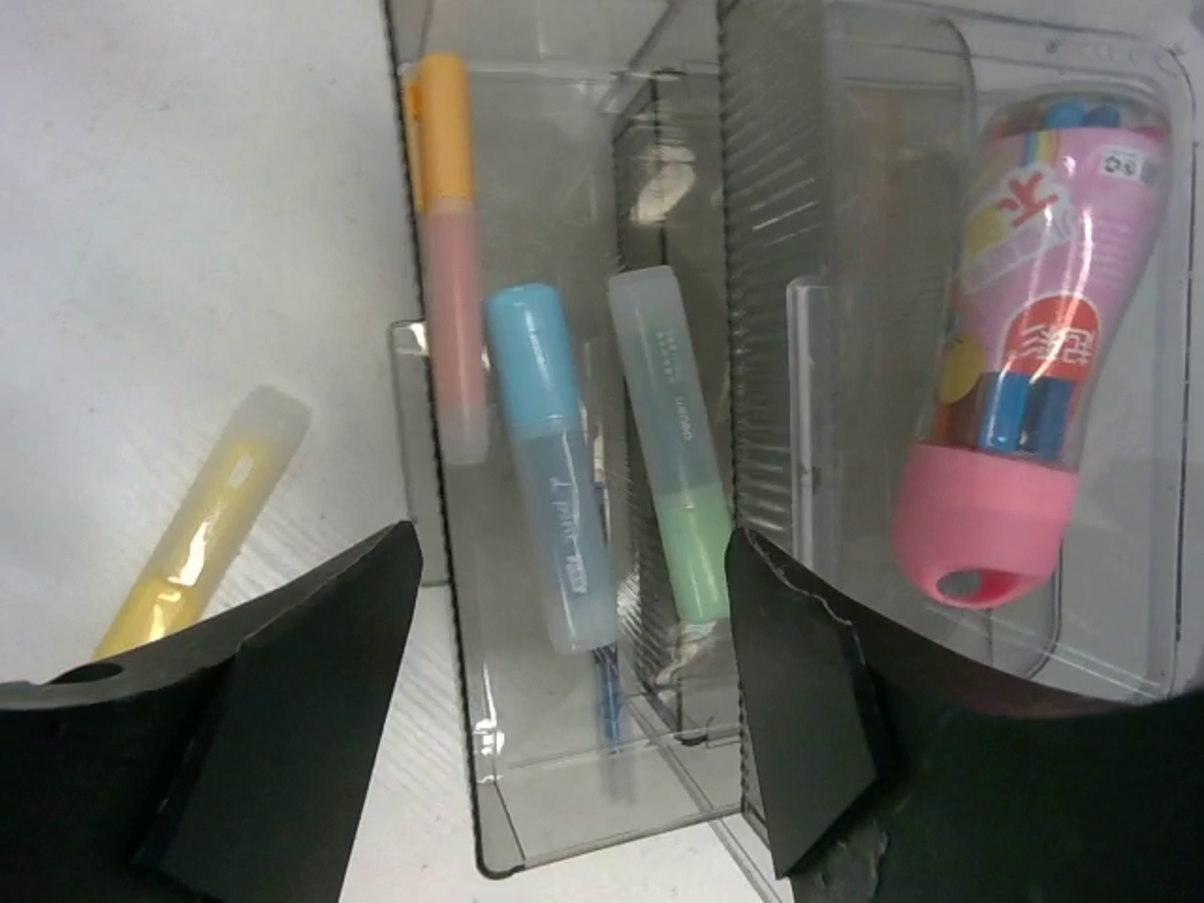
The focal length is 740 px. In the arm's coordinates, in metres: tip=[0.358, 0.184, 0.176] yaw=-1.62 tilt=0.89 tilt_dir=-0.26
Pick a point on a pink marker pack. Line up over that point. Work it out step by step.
Pink marker pack: at (1026, 337)
Where the gripper would land: (490, 492)
Gap right in the picture ≈ 0.117 m
Gap up in the picture ≈ 0.048 m
Picture right, in the arm's axes = (cos(yaw), sin(yaw)) = (cos(-1.62), sin(-1.62)) = (-0.049, -0.999)
Picture up, in the arm's axes = (-sin(yaw), cos(yaw)) = (0.999, -0.049)
Move = gap right · picture right + gap up · picture up = 0.117 · (-0.049, -0.999) + 0.048 · (0.999, -0.049) = (0.042, -0.119) m
Target = tip + move = (0.358, 0.184) + (0.042, -0.119) = (0.400, 0.065) m
Distance to move = √(0.042² + (-0.119)²) = 0.126 m
Lined up to begin with (within 0.02 m)? 0.126 ≥ 0.02, so no
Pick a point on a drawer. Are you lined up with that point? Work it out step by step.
Drawer: at (563, 847)
Where the gripper would land: (490, 492)
Gap right in the picture ≈ 0.034 m
Gap up in the picture ≈ -0.157 m
Picture right, in the arm's axes = (cos(yaw), sin(yaw)) = (cos(-1.62), sin(-1.62)) = (-0.049, -0.999)
Picture up, in the arm's axes = (-sin(yaw), cos(yaw)) = (0.999, -0.049)
Move = gap right · picture right + gap up · picture up = 0.034 · (-0.049, -0.999) + (-0.157) · (0.999, -0.049) = (-0.159, -0.026) m
Target = tip + move = (0.358, 0.184) + (-0.159, -0.026) = (0.199, 0.158) m
Distance to move = √((-0.159)² + (-0.026)²) = 0.161 m
Lined up (within 0.02 m)? 0.161 ≥ 0.02, so no
